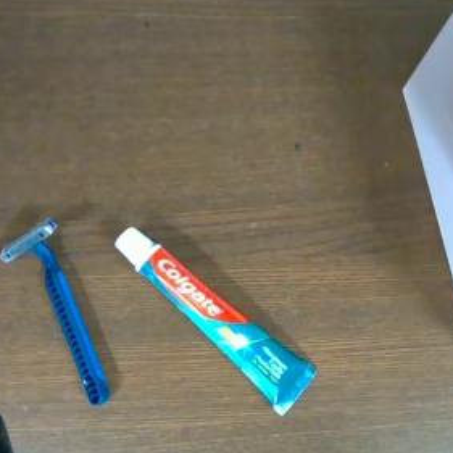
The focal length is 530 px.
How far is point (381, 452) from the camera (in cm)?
32.1
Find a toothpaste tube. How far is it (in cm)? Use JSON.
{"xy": [274, 368], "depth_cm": 31.5}
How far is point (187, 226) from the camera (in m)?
0.337
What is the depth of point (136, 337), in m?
0.324
